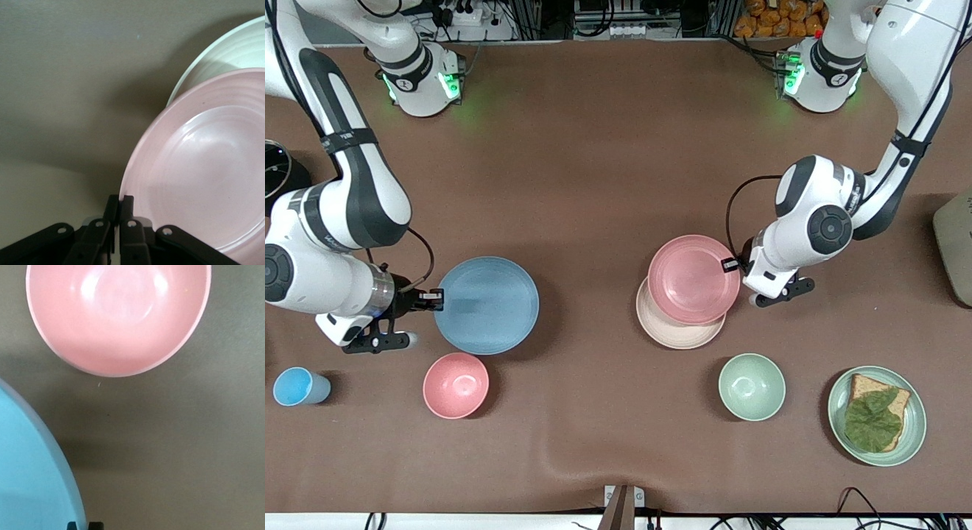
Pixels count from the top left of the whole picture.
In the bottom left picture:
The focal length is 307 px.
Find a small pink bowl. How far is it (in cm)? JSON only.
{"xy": [119, 300], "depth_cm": 26.9}
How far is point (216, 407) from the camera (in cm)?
28.0
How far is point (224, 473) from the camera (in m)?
0.29
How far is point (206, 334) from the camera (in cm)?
26.8
